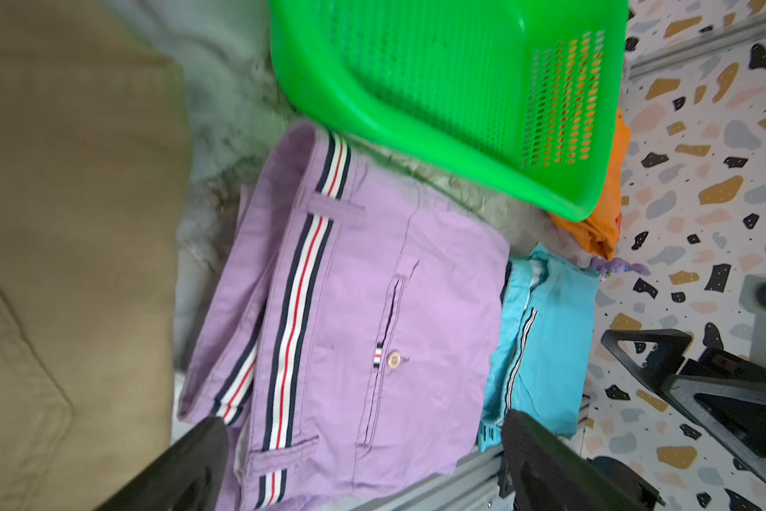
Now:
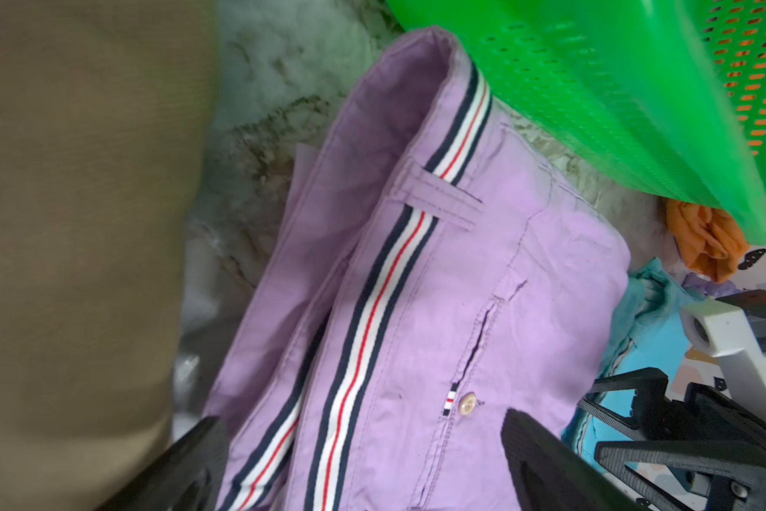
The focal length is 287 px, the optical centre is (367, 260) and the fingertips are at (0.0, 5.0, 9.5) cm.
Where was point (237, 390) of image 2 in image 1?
[214, 341]
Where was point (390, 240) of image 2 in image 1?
[302, 236]
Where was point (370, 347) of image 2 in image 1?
[302, 307]
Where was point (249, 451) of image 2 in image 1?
[224, 376]
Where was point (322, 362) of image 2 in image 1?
[268, 316]
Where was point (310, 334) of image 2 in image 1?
[260, 301]
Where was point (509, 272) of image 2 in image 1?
[403, 256]
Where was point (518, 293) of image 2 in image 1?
[415, 271]
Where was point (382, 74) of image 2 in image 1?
[286, 142]
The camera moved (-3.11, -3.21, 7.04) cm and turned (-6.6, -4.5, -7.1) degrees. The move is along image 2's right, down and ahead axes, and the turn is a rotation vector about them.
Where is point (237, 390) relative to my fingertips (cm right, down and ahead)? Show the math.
Same point in image 1: (214, 341)
Lens distortion: small
With the camera's turn undone = (214, 341) rotated by (6.6, 4.5, 7.1) degrees = (238, 287)
Disparity in y = 287 − 390 = -103 px
Pixels from centre = 287 − 260 = 27 px
Depth = (focal length × move down − pixels from centre × move ahead) / disparity = (287 × (-3.21) − 27 × 7.04) / (-103) = (-921.27 − 190.08) / (-103) = -1111.35 / (-103) = 10.8 cm
Right of the camera ≈ -4.9 cm
Down from the camera ≈ 4.6 cm
Offset = (right, down, depth) − fingertips = (-4.9, 4.6, 10.8) − (0.0, 5.0, 9.5) = (-4.9, -0.4, 1.3) cm
Is that point where the fingertips would close? maybe
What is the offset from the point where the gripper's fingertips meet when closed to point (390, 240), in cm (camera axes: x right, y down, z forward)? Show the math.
Same point in image 1: (302, 236)
Lens distortion: small
With the camera's turn undone = (302, 236) rotated by (6.6, 4.5, 7.1) degrees = (330, 196)
Disparity in x = 330 − 390 = -60 px
Pixels from centre = 330 − 367 = -37 px
Depth = (focal length × move right − pixels from centre × move ahead) / disparity = (287 × (-3.11) − (-37) × 7.04) / (-60) = (-892.57 − (-260.48)) / (-60) = -632.09 / (-60) = 10.5 cm
Right of the camera = (x − centre x) × depth / focal length = (390 − 367) × 10.5 / 287 = 0.8 cm
Down from the camera = (y − centre y) × depth / focal length = (240 − 260) × 10.5 / 287 = -0.7 cm
Offset = (right, down, depth) − fingertips = (0.8, -0.7, 10.5) − (0.0, 5.0, 9.5) = (0.8, -5.7, 1.0) cm
Is that point where the fingertips would close? no
